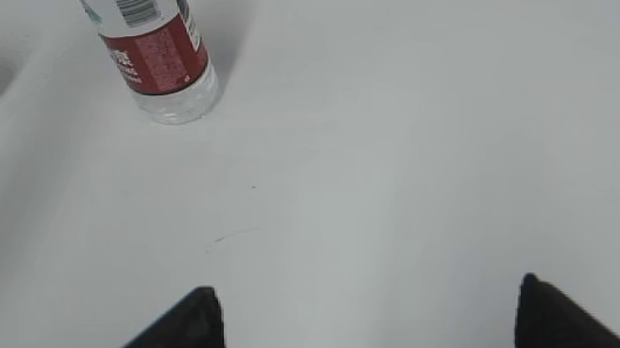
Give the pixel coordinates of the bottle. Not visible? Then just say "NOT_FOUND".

(146, 32)

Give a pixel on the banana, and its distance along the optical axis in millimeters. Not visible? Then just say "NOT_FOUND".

NOT_FOUND

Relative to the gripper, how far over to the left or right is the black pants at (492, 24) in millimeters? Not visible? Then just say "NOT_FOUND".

NOT_FOUND

